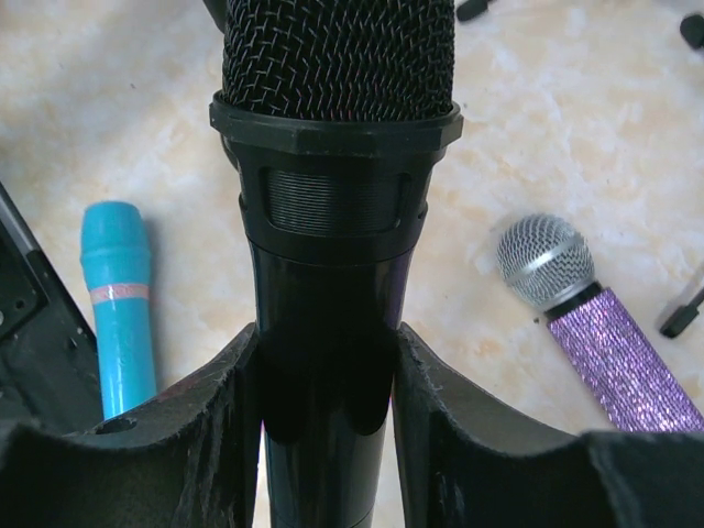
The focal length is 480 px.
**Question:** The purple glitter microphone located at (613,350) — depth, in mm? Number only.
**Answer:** 252

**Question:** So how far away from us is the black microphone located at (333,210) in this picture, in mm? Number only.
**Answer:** 89

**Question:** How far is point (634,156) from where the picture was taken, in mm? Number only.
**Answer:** 315

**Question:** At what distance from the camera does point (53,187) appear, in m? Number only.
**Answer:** 0.379

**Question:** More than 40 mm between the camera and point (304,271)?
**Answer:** yes

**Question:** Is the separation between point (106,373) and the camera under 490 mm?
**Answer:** yes

